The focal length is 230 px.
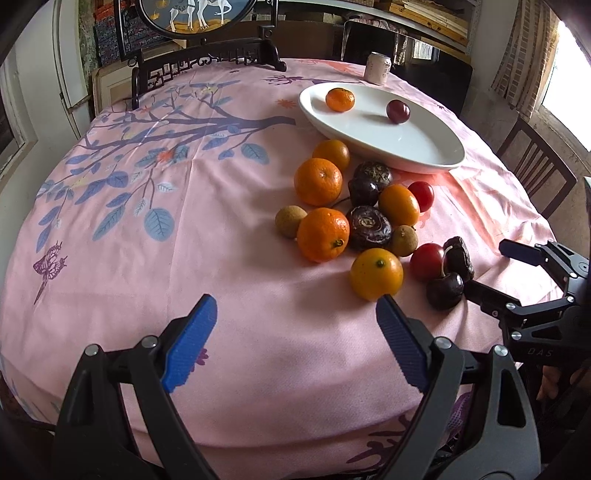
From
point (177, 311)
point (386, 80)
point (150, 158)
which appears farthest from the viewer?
point (386, 80)

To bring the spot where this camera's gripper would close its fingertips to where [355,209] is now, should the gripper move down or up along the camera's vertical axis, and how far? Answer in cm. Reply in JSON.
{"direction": "up", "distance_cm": 5.5}

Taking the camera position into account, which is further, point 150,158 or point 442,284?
point 150,158

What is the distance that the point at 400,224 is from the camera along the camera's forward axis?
0.177 metres

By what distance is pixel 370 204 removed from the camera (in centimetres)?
18.6

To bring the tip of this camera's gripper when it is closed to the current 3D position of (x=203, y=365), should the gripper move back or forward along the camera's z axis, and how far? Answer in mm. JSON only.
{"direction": "back", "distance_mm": 19}

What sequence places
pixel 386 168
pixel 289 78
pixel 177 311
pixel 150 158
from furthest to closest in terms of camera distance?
1. pixel 289 78
2. pixel 150 158
3. pixel 386 168
4. pixel 177 311

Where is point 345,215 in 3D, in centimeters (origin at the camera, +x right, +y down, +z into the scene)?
(4.0, -1.5, 17.7)

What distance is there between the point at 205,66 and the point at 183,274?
619mm

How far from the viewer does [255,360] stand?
4.64 inches

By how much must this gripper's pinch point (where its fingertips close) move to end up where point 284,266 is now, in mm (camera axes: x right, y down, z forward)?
(-8, -12, 30)

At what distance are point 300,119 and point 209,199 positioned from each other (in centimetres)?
18.1

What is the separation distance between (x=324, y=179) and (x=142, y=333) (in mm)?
177

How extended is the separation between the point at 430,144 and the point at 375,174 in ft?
0.593

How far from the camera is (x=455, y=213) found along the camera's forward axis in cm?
21.3

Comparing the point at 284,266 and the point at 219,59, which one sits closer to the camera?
the point at 284,266

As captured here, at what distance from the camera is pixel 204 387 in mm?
102

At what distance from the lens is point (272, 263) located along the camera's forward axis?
16.1 centimetres

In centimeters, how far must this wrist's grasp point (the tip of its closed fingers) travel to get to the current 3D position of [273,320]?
2.4

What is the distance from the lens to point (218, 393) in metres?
0.101

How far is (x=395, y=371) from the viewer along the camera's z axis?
4.47 inches

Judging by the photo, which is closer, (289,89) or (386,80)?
(289,89)

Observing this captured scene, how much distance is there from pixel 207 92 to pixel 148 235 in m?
0.333

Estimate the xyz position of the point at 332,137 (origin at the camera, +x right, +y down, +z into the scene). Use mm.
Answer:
(41, -107, 232)

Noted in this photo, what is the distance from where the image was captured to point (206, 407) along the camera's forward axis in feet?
0.310

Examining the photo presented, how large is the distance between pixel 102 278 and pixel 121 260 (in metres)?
0.025

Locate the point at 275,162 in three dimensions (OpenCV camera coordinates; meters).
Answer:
(-0.021, -0.075, 0.229)
